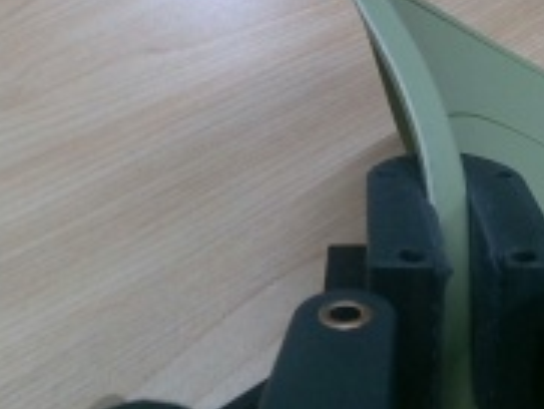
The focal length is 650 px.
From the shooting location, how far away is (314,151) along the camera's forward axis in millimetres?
202

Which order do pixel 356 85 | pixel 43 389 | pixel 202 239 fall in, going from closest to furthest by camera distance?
1. pixel 43 389
2. pixel 202 239
3. pixel 356 85

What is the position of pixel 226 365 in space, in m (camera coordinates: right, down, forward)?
(-0.010, 0.039, 0.164)

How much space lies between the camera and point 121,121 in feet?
0.69

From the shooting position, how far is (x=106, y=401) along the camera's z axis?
15.9 centimetres

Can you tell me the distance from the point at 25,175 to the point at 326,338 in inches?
5.88

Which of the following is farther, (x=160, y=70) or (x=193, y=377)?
(x=160, y=70)

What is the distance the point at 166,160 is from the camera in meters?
0.20

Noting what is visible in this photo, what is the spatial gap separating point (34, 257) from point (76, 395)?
0.04m

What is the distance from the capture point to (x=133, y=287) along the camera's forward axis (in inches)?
6.94

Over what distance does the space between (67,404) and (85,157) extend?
7.3 centimetres

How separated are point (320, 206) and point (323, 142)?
24 millimetres

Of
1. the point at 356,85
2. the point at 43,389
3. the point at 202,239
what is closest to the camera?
the point at 43,389

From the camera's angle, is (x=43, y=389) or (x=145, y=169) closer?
(x=43, y=389)

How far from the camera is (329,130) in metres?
0.21

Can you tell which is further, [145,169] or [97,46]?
[97,46]

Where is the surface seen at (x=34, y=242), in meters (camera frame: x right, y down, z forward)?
(-0.062, 0.010, 0.184)

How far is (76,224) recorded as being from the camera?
0.19m

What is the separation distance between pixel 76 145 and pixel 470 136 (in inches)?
4.59

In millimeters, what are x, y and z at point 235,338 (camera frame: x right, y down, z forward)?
(-8, 33, 167)

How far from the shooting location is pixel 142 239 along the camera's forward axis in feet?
0.61

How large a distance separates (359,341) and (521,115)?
0.11 m

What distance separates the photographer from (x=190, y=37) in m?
0.23
